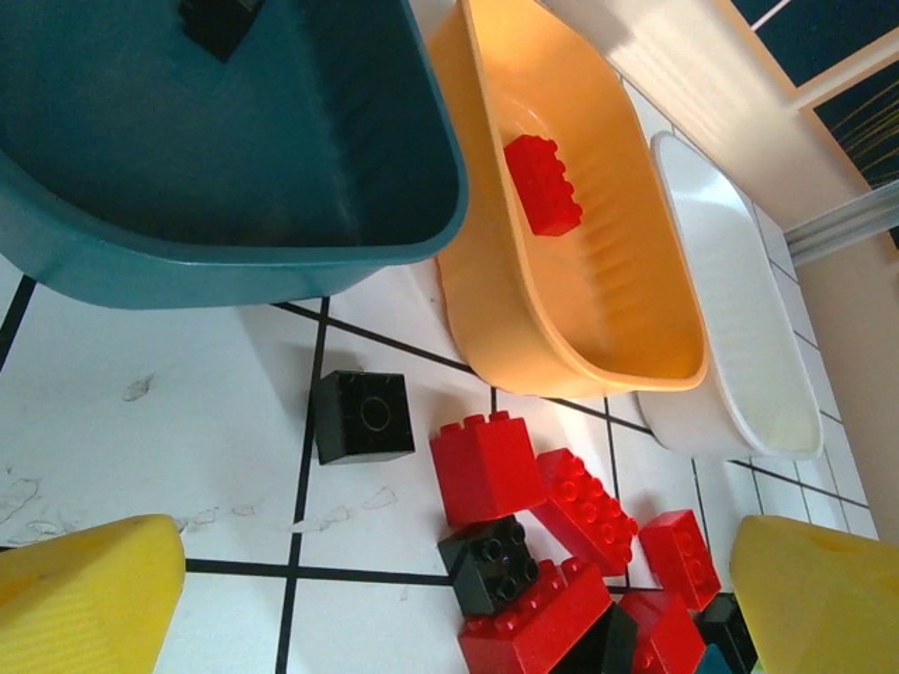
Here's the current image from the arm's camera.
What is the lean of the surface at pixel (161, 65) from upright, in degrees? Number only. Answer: 89
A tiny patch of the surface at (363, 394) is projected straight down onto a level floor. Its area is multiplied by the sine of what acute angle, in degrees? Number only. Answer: 89
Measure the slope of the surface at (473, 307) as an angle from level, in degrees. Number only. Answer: 81
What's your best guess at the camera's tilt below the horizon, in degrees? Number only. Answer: 44
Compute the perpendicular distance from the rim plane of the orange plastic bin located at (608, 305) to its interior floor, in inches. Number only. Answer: 2.5
